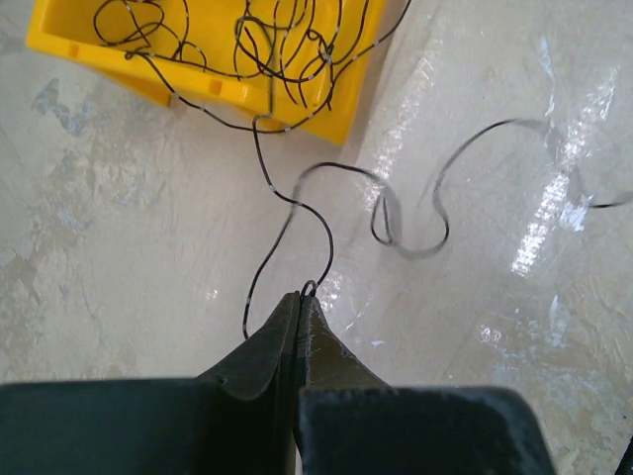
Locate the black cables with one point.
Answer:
[247,40]

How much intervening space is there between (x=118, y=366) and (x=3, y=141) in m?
0.212

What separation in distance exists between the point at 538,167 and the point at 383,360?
5.73 inches

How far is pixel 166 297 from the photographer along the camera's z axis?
0.278 m

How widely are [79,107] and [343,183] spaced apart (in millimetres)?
221

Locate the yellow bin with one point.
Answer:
(331, 114)

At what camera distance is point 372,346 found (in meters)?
0.240

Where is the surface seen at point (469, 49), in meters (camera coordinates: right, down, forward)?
(0.087, -0.114, 0.228)

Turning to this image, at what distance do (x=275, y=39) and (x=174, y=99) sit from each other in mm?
86

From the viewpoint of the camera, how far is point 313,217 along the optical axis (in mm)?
251

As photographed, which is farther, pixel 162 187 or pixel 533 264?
pixel 162 187

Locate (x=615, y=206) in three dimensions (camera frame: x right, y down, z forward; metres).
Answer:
(0.160, -0.019, 0.208)

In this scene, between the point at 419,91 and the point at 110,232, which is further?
the point at 110,232

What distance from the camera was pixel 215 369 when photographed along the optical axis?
0.083 metres

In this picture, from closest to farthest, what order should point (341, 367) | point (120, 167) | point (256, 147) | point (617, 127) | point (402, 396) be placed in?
point (402, 396), point (341, 367), point (617, 127), point (256, 147), point (120, 167)

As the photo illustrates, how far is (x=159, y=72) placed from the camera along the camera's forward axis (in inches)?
7.32

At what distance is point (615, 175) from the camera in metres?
0.208

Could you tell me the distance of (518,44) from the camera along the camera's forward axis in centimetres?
22.1

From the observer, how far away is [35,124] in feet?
1.016
